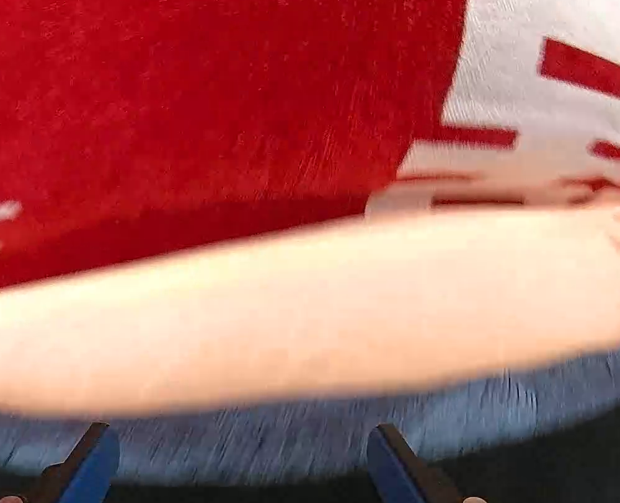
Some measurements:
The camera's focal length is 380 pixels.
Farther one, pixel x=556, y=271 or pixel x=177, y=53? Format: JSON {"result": "pixel x=556, y=271"}
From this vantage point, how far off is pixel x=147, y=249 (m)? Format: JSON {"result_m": 0.179}
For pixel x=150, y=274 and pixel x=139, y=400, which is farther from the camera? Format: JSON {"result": "pixel x=150, y=274"}
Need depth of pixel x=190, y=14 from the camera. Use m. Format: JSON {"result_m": 0.106}
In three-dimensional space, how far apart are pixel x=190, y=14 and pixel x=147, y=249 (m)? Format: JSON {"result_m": 0.117}
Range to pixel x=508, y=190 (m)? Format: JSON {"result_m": 0.201}
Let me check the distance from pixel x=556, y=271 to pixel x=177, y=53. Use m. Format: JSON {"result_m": 0.221}
